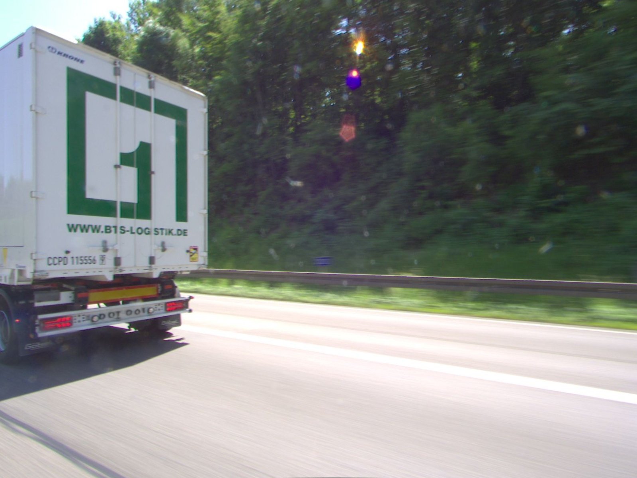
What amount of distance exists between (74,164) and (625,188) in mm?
15906

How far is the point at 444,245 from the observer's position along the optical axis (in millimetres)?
13294

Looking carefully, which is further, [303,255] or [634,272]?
[303,255]

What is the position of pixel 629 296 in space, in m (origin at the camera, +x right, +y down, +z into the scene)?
(5.99, 1.06, 7.30)

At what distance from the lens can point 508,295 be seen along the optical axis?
969 centimetres

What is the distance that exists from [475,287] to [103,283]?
7.47 metres

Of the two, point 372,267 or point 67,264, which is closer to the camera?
point 67,264

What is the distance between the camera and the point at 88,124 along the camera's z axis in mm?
4666

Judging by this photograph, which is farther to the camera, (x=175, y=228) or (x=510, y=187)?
(x=510, y=187)

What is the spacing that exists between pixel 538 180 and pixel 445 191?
347 cm

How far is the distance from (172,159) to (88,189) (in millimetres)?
1226

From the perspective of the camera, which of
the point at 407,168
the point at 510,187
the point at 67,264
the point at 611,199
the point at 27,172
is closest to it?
the point at 67,264

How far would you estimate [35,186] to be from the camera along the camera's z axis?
4677mm

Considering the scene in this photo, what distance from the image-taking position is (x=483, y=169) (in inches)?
644

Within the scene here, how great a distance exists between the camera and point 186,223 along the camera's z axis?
5791 mm

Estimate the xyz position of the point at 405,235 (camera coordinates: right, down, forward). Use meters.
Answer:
(3.37, -0.13, 14.95)

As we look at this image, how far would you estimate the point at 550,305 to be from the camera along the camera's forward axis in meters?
8.41

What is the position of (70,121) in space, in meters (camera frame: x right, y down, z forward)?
(-2.76, -1.26, 4.49)

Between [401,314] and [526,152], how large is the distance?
950 cm

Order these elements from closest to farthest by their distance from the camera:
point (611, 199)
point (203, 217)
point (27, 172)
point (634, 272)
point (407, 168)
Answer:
point (27, 172) < point (203, 217) < point (634, 272) < point (611, 199) < point (407, 168)

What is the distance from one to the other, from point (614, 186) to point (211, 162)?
14.0m

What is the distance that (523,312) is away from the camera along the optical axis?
8116 millimetres

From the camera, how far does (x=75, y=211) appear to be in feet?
14.8
